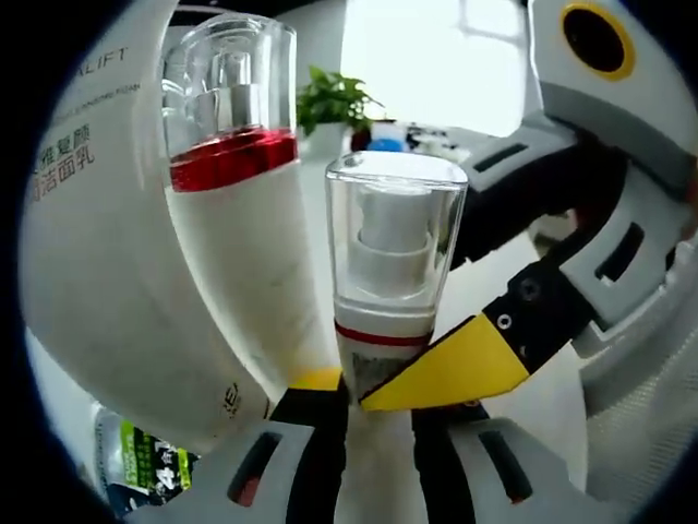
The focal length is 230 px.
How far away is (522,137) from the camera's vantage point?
7.2cm

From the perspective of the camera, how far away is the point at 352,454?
0.090 m

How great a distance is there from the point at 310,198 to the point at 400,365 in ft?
1.220

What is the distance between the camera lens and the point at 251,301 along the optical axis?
6.6 centimetres

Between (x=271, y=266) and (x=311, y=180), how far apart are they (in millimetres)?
468

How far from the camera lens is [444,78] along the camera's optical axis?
1454mm

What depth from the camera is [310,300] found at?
0.092 metres

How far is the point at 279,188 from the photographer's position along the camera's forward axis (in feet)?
0.195

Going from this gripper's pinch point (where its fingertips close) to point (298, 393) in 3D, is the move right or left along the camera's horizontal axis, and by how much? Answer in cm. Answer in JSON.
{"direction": "left", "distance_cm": 2.6}

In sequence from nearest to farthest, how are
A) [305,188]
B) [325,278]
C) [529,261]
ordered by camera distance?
[325,278] < [529,261] < [305,188]

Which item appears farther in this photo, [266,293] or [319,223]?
[319,223]

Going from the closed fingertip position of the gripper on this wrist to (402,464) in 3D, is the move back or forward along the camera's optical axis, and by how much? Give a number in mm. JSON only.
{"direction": "back", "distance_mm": 39}

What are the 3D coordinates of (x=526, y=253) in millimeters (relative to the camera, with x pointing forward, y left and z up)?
(250, -200, 19)

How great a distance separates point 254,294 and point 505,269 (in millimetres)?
242

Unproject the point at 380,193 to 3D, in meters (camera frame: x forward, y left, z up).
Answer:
(0.044, -0.002, 0.015)

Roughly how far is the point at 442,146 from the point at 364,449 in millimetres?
1009

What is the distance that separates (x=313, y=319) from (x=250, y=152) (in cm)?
7.2

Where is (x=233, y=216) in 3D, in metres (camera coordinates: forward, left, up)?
(0.050, 0.035, 0.013)

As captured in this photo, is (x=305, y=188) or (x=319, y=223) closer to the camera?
(x=319, y=223)

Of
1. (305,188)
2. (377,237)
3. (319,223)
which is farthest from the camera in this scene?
(305,188)

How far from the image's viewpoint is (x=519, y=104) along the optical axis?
1.351 m

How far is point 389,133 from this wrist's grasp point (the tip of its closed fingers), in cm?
76.1

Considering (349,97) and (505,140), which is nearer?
(505,140)

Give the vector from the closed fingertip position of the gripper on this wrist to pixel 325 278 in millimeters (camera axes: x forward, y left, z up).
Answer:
(82, 38, 41)

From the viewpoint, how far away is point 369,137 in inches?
30.60

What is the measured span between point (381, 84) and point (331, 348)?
2.293 m

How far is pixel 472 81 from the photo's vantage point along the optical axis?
1388 mm
